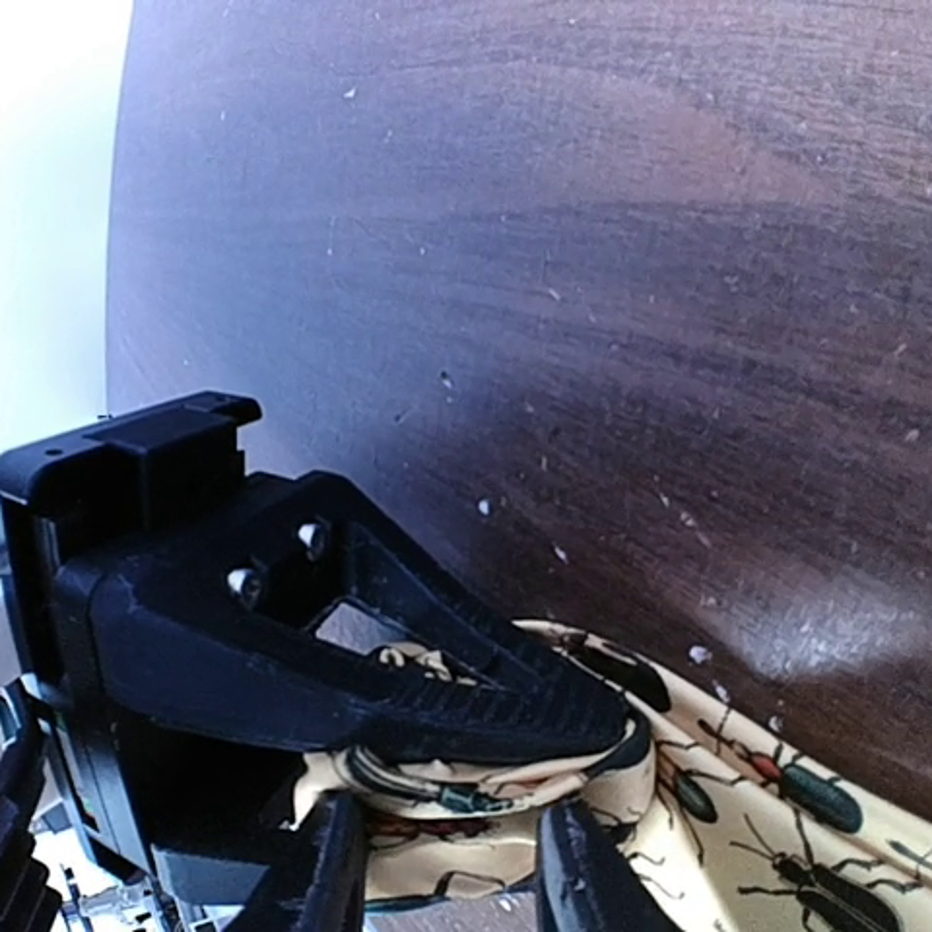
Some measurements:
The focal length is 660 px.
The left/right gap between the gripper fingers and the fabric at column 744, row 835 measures 4.4 cm right.
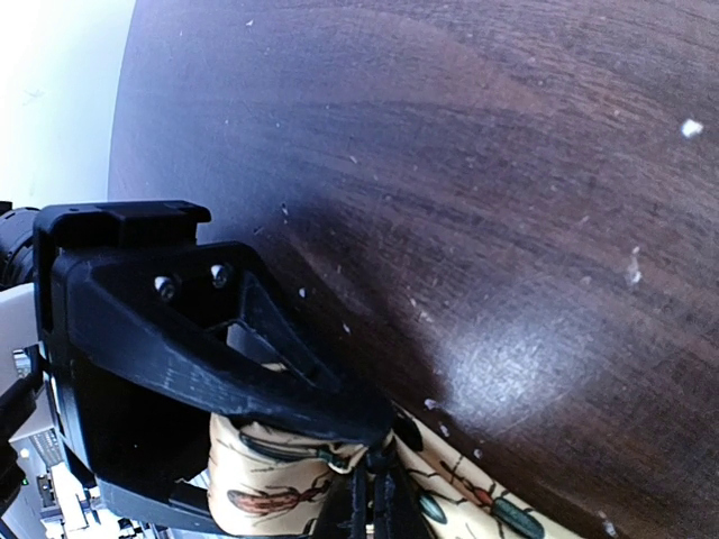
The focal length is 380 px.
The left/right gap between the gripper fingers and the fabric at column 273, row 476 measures 2.3 cm left.
